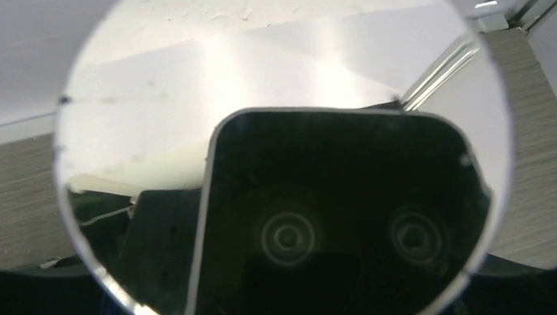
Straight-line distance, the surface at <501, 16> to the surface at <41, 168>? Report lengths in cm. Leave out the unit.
53.4
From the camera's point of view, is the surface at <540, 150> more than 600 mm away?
No
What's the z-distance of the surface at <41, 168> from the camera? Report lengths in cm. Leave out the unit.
36.0
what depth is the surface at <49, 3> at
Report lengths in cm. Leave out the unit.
25.6
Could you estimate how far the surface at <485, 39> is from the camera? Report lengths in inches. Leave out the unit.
15.1
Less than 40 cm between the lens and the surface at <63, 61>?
Yes
